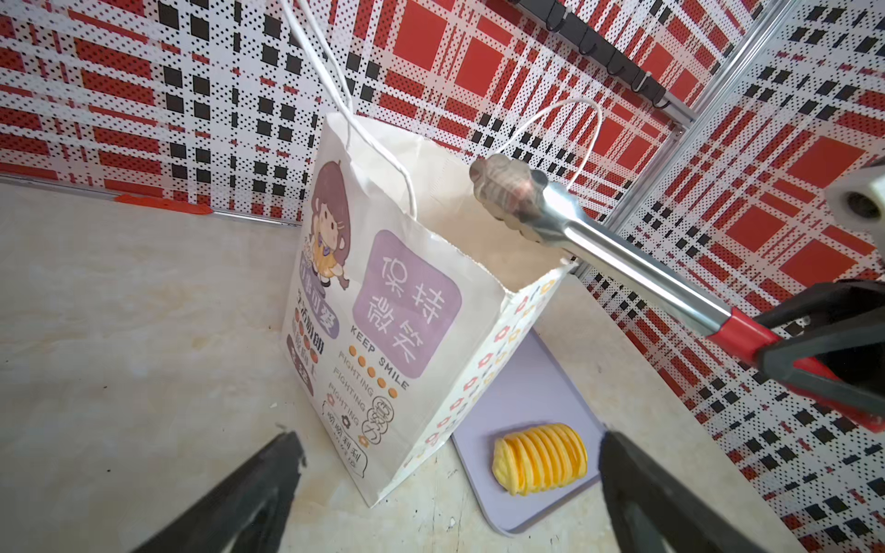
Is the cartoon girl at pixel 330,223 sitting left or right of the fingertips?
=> Left
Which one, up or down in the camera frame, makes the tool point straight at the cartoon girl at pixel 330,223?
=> Up
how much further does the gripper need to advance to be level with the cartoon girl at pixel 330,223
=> 16.8 cm
